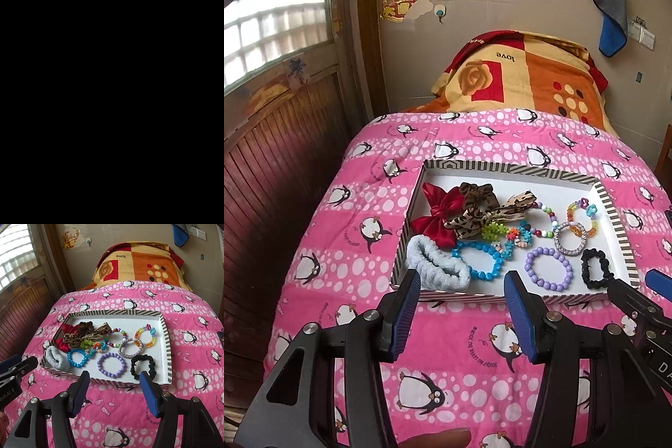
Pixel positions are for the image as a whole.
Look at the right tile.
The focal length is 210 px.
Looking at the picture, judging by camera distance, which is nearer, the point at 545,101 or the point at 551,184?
the point at 551,184

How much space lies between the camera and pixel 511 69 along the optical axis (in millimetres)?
467

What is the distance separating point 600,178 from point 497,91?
1.108 ft

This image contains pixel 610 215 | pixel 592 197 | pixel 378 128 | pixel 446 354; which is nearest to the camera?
pixel 446 354

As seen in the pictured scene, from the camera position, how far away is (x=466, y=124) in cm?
46.0

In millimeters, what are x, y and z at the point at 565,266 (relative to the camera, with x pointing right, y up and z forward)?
(158, -58, 254)

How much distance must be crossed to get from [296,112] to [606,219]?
0.67 metres

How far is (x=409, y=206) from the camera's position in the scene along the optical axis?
11.29 inches

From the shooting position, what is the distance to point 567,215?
0.31 meters

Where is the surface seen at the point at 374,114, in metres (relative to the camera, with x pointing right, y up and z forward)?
(-0.277, 0.403, 0.680)

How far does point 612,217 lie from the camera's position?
27.4 centimetres

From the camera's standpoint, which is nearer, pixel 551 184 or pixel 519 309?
pixel 519 309

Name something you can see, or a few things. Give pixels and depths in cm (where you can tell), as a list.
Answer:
- blue bead bracelet (478, 259)
- red bow (437, 215): 29.2 cm
- grey fluffy scrunchie (436, 265): 22.8 cm
- striped-rimmed white tray (615, 220): 26.7 cm
- leopard bow (488, 215): 28.9 cm
- pink penguin quilt (353, 262): 27.1 cm

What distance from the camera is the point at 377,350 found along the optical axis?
65 mm

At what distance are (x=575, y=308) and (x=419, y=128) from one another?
1.539 feet

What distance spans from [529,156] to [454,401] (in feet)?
1.41

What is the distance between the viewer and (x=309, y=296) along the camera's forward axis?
0.24 m

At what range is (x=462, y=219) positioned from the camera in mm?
252
